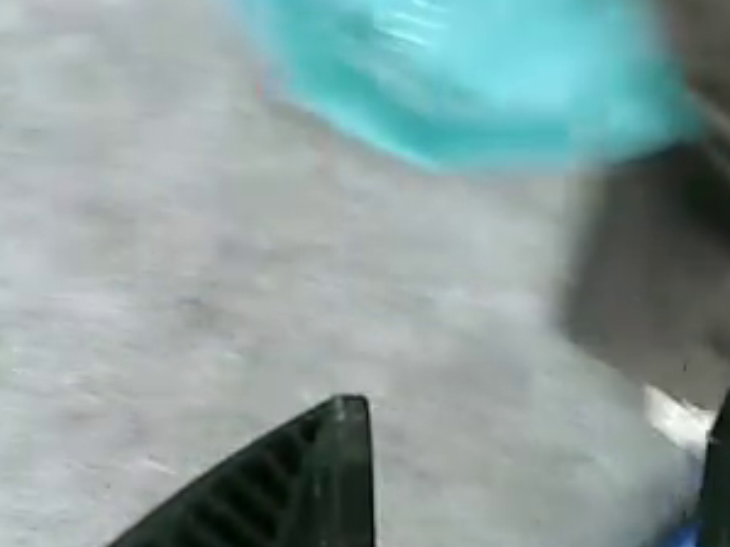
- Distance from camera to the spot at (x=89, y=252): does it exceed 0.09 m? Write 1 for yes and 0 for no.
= 1
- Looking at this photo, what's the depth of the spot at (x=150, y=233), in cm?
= 19.6
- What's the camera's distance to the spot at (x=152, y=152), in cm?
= 18.6
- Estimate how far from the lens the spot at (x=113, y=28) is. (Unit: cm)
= 17.3
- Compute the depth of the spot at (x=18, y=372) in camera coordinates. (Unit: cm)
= 21.6
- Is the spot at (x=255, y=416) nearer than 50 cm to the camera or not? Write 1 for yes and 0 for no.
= 1
